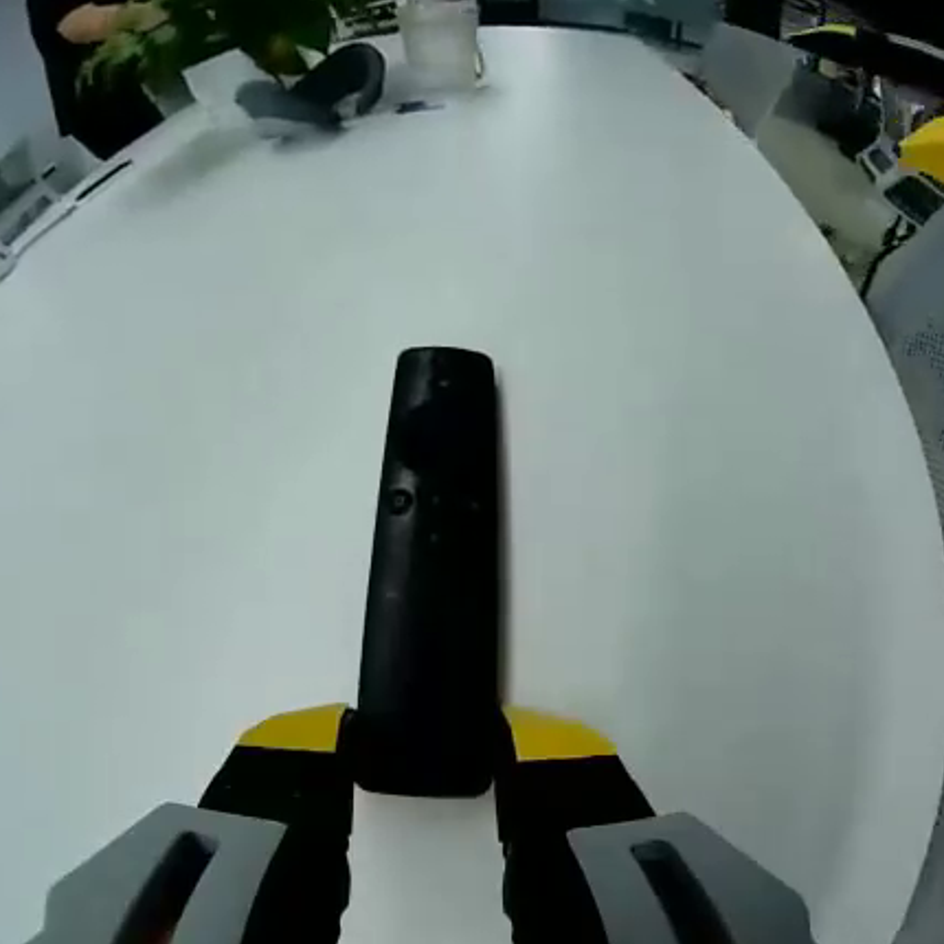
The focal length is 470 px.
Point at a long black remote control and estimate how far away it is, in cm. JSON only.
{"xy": [422, 729], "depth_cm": 10.1}
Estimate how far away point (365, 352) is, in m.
0.20
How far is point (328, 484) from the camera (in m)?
0.17
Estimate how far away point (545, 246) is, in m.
0.23
